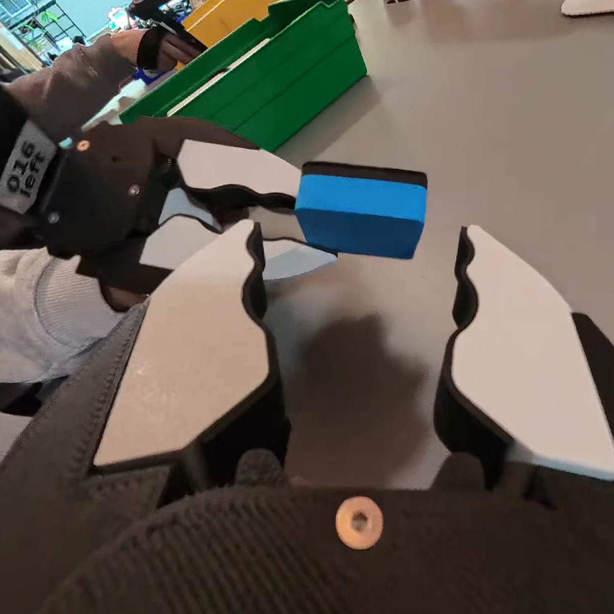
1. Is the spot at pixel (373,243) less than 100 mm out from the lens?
No
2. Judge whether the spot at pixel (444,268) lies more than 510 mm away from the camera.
No
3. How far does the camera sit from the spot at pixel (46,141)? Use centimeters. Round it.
20 cm
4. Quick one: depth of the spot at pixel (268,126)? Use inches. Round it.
18 in
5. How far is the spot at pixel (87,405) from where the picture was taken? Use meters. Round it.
0.08 m
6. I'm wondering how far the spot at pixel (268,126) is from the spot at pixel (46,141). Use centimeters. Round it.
29 cm
